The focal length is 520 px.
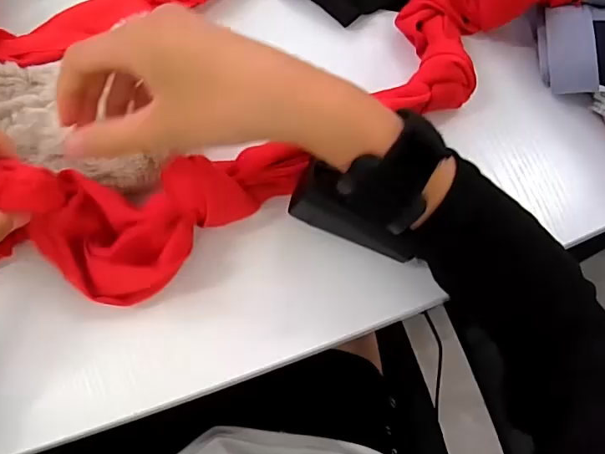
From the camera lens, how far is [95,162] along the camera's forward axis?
27.3cm

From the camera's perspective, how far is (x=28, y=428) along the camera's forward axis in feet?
0.81

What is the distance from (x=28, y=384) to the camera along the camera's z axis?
10.09 inches

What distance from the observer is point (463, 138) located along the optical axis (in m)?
0.33

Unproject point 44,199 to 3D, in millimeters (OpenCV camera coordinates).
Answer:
(-136, -19, 252)

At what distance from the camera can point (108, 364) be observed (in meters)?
0.27

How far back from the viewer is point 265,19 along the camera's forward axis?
35.3cm

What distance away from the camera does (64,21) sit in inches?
13.09

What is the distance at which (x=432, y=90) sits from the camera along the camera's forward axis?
1.017ft

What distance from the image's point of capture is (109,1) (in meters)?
0.34
